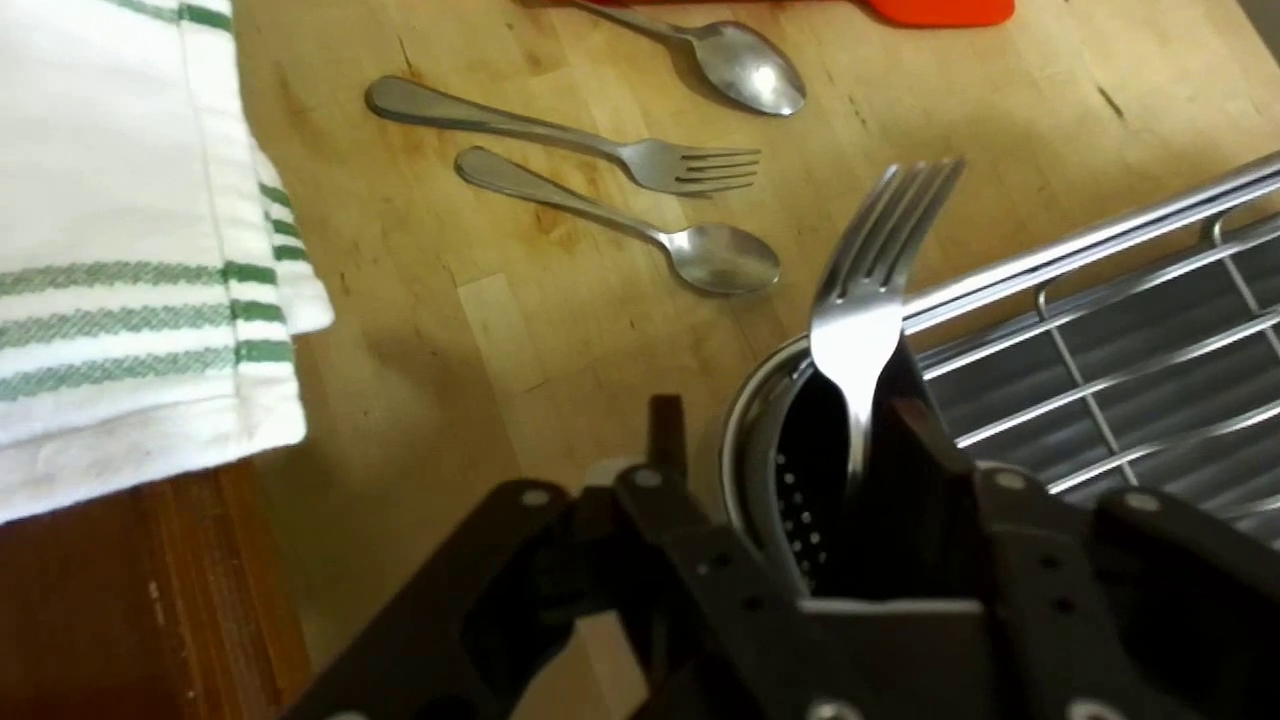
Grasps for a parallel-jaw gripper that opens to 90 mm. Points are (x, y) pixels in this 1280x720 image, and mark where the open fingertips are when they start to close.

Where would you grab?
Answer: [[688, 298], [735, 222]]

